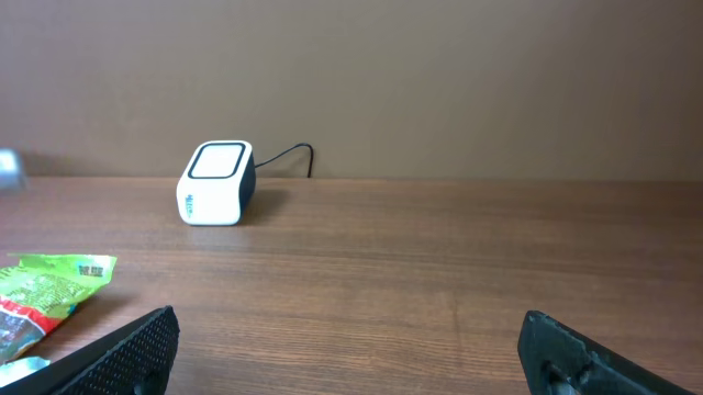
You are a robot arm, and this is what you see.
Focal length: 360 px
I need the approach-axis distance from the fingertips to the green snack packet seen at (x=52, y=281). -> 20 cm
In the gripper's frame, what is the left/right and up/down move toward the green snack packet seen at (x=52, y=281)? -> Left: 29 cm, then down: 15 cm
